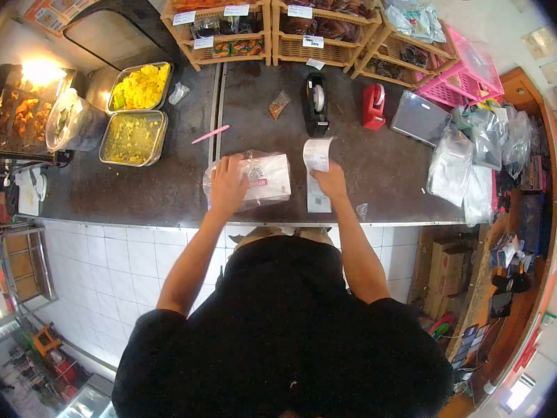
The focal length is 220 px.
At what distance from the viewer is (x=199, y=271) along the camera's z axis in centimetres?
41.7

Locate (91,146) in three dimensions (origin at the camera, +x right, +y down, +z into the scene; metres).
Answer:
(-0.787, -0.265, 0.616)

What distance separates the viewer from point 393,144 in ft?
2.31

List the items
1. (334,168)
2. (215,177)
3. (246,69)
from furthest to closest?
(246,69) > (334,168) > (215,177)

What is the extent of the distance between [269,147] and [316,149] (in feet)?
0.60

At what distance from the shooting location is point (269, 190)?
0.57 meters

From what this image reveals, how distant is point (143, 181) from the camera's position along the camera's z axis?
0.68m

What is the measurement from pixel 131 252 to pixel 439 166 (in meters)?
2.15

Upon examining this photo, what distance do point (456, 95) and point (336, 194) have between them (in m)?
0.94

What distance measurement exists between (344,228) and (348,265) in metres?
0.09

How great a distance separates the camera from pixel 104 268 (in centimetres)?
145.0

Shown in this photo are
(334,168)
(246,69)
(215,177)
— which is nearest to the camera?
(215,177)

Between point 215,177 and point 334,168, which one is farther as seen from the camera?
point 334,168

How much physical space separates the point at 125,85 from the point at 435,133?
49.96 inches

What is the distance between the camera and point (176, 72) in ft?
2.09

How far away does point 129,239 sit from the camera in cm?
149.0

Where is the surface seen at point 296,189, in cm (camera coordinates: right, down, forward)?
(6.0, -6.4, 69.8)

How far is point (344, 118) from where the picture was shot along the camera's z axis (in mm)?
686

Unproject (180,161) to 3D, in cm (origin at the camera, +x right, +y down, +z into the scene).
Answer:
(-33.6, -16.3, 67.5)

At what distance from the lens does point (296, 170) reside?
2.299 ft

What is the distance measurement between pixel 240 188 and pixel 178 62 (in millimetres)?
619

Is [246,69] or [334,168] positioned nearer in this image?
[334,168]
